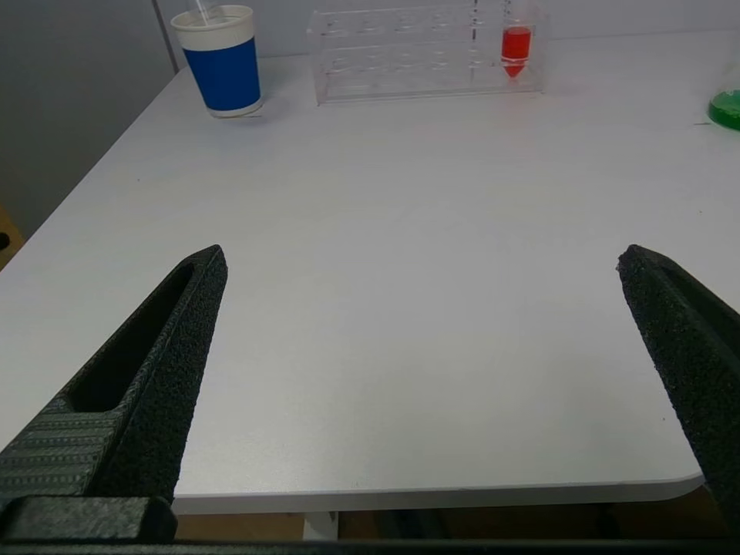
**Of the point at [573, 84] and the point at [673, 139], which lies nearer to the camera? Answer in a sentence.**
The nearer to the camera, of the point at [573, 84] and the point at [673, 139], is the point at [673, 139].

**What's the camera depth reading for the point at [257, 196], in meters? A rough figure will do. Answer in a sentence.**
The point at [257, 196] has a depth from the camera of 0.40m.

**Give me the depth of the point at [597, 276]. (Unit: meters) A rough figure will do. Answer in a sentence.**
Relative to the camera, the point at [597, 276] sits at a depth of 0.30m.

